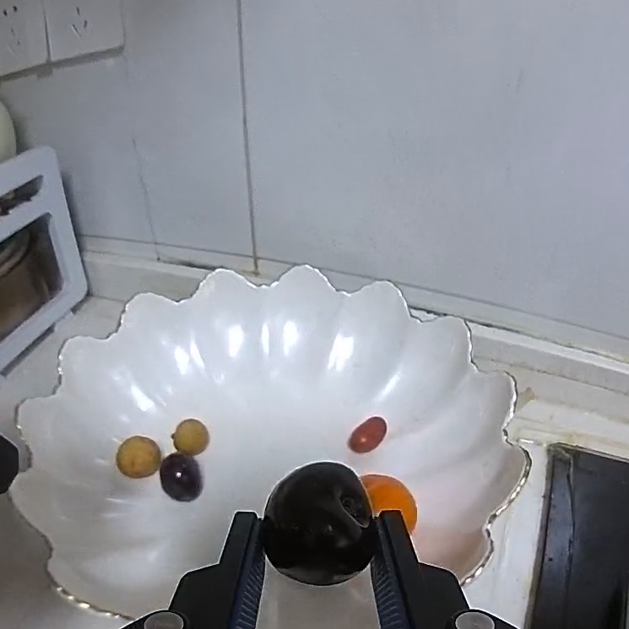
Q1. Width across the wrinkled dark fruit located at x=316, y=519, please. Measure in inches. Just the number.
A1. 0.9

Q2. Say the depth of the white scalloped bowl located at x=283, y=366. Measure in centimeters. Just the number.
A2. 37.5

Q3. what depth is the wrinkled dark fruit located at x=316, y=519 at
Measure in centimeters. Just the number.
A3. 10.6

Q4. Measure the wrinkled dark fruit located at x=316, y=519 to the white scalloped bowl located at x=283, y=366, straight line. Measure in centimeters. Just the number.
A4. 27.3

